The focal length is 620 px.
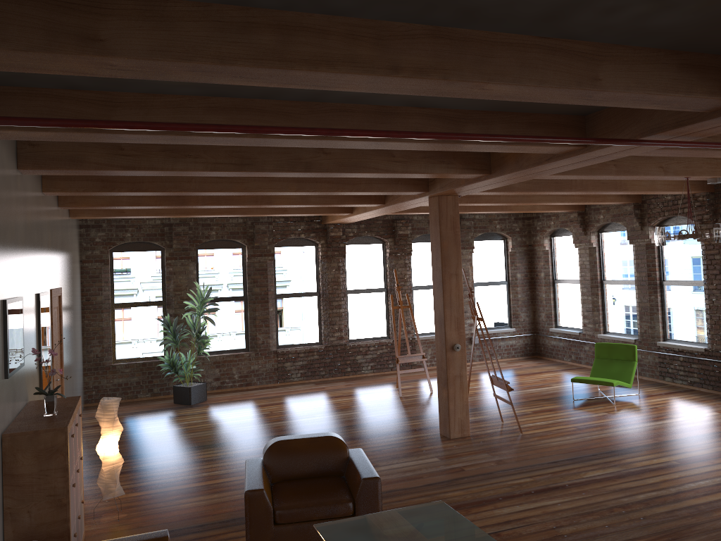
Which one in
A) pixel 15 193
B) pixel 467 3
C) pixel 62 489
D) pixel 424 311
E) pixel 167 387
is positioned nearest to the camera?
pixel 467 3

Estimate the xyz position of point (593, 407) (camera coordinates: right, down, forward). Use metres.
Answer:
(3.42, 2.44, 9.17)

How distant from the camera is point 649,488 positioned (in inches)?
233

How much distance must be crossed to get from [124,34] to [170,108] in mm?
1493

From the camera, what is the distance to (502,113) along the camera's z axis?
490cm

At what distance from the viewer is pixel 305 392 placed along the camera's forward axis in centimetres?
1124

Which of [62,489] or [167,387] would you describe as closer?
[62,489]

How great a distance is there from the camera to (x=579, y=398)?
386 inches

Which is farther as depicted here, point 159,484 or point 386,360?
point 386,360

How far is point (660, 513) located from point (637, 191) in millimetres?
5048

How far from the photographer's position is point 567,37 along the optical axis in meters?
3.31

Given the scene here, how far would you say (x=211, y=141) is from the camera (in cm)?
426

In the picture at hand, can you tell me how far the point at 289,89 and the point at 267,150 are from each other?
173 centimetres

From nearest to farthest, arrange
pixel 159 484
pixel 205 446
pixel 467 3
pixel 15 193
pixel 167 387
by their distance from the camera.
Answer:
pixel 467 3
pixel 15 193
pixel 159 484
pixel 205 446
pixel 167 387

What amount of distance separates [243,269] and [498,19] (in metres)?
9.61

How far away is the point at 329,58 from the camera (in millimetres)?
2865

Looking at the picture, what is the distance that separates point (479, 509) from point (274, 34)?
459cm

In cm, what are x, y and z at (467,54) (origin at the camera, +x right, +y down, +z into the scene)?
(53, -93, 312)

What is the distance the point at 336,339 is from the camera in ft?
40.8

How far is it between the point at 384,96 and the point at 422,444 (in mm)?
4874

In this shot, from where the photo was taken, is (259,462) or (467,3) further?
(259,462)

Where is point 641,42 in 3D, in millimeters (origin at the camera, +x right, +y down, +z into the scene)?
(1547, -1097, 3440)

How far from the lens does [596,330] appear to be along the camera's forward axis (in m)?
12.3
